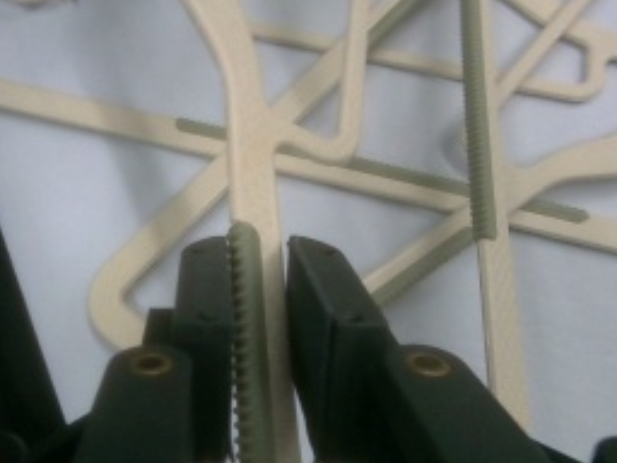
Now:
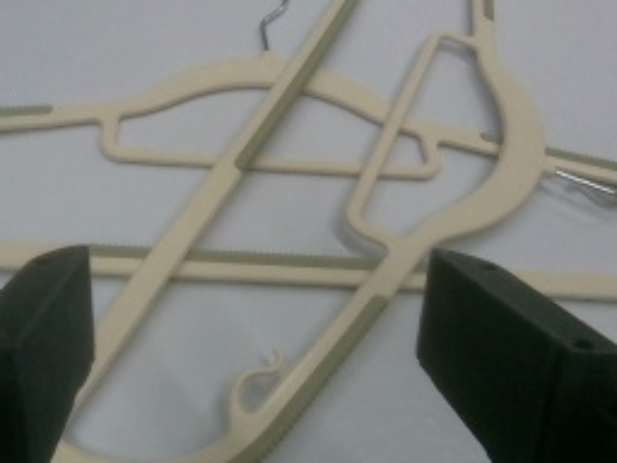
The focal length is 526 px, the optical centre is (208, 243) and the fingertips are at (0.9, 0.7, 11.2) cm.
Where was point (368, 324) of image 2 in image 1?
[449, 254]
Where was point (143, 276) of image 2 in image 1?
[228, 163]
